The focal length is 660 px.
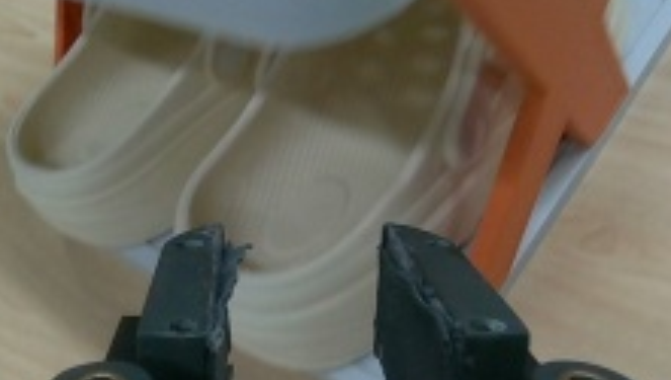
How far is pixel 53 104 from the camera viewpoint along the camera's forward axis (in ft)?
0.968

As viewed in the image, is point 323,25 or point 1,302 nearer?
point 323,25

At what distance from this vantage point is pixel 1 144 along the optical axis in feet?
1.231

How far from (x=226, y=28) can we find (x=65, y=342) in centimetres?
20.9

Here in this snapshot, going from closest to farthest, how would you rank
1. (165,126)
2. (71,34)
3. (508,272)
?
(508,272) < (165,126) < (71,34)

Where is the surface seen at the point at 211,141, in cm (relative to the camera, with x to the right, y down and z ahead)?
(-5.5, -2.1, 28.9)

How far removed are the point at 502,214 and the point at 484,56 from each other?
0.164 feet

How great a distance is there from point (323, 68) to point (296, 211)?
68 mm

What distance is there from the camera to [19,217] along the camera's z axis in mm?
333

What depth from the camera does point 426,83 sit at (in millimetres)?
290

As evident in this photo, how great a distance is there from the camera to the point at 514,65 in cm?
18.7

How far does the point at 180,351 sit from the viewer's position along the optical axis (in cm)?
7.1

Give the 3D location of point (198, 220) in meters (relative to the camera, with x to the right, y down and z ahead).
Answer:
(-0.049, 0.011, 0.230)

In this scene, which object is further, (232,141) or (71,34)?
(71,34)

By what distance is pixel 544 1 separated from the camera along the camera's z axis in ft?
0.599

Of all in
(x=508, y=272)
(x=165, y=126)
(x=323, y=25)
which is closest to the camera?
(x=323, y=25)

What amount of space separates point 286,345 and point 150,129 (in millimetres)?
107

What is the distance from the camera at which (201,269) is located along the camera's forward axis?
0.288ft

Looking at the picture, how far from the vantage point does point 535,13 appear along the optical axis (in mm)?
181

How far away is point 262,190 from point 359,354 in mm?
71

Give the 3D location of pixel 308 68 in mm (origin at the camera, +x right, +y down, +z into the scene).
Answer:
(-12, -49, 275)

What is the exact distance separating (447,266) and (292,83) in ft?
0.609

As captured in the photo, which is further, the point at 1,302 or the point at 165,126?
the point at 1,302
